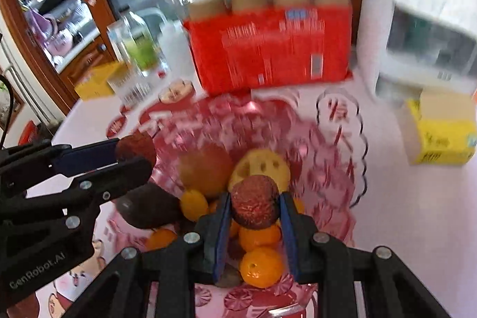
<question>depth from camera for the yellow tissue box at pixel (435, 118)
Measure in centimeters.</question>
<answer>22.7cm</answer>
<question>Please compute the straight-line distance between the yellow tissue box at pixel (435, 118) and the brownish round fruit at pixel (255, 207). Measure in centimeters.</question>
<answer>30.5cm</answer>
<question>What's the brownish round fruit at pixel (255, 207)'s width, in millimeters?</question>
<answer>24mm</answer>
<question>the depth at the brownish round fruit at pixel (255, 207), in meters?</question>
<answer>0.105m</answer>
